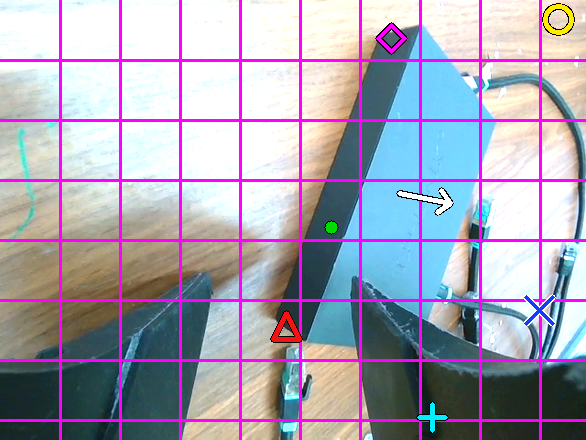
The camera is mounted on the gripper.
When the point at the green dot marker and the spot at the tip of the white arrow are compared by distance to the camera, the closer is the point at the green dot marker.
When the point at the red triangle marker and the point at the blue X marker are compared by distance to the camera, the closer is the point at the red triangle marker.
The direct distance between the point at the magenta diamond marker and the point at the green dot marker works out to 10cm.
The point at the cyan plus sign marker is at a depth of 6cm.
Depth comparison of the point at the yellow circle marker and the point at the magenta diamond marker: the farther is the point at the yellow circle marker.
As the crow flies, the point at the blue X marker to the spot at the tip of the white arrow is 34cm.
